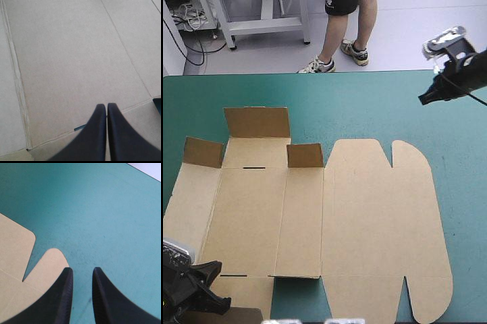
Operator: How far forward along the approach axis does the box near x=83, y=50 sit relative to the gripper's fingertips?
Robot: Something like 16.7 cm.
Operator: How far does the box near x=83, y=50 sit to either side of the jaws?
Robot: About 3.6 cm to the left.
